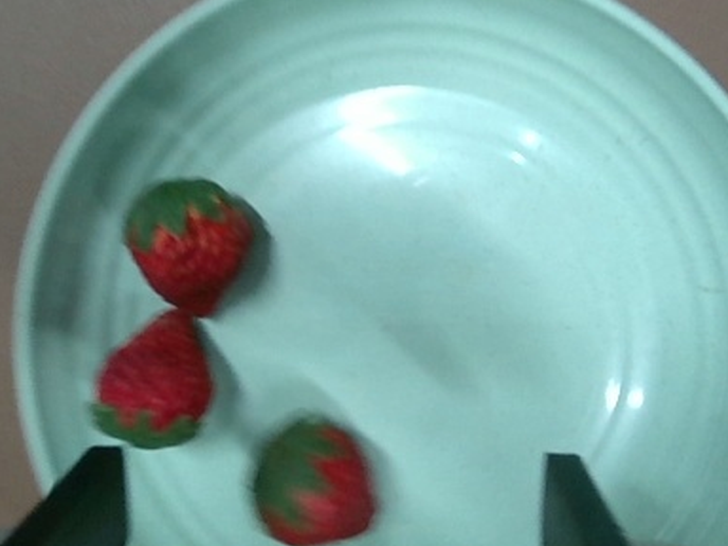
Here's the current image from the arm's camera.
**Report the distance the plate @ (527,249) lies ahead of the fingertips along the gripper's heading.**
37 millimetres.

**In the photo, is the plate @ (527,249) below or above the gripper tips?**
Above.

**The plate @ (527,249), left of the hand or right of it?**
Right.

